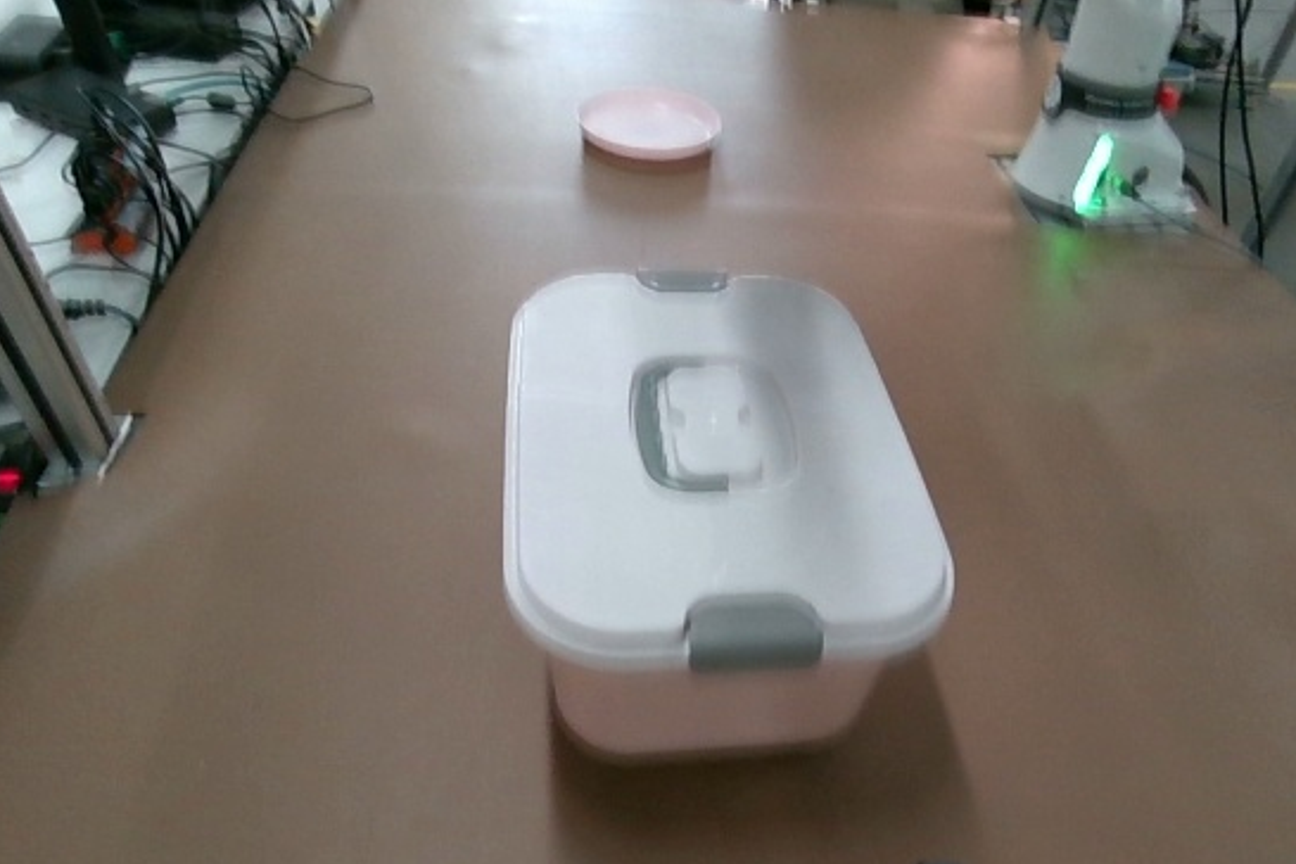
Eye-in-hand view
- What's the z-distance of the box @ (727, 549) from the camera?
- 47.3 cm
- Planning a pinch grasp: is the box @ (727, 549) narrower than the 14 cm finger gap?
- no
